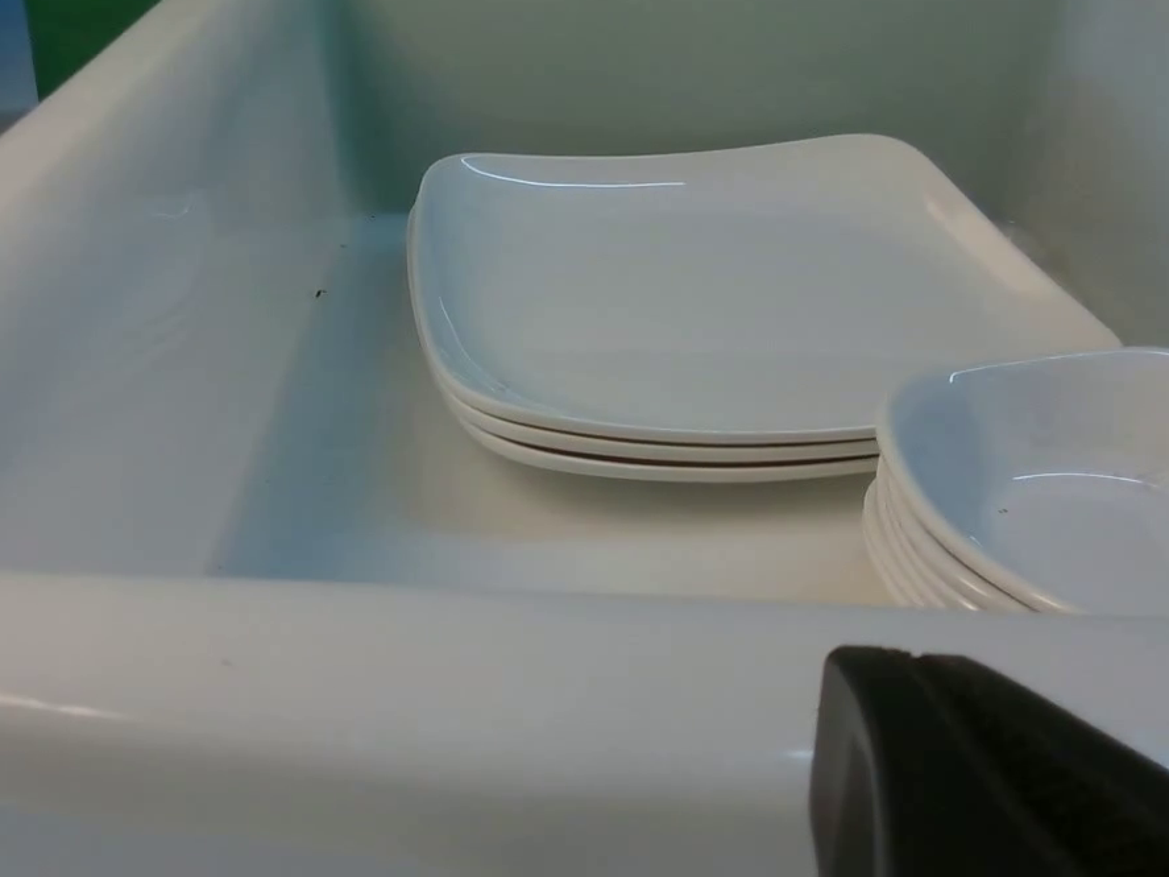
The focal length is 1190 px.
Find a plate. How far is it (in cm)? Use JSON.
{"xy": [703, 298], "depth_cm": 46.7}
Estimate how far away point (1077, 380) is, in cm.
34.5
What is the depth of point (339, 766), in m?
0.13
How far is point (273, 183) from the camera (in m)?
0.46
